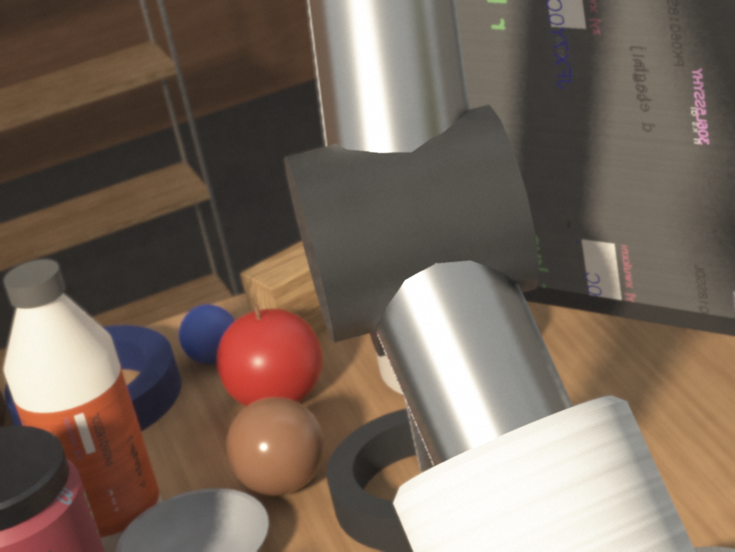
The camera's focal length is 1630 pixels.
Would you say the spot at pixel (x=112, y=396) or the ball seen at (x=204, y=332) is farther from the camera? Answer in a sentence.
When the spot at pixel (x=112, y=396) and the ball seen at (x=204, y=332) are compared by camera distance, the farther is the ball seen at (x=204, y=332).
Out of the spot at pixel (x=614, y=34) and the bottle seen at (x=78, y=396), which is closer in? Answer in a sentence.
From the camera's viewpoint, the closer of the spot at pixel (x=614, y=34) and the bottle seen at (x=78, y=396) is the spot at pixel (x=614, y=34).
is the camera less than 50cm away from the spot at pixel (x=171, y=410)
no
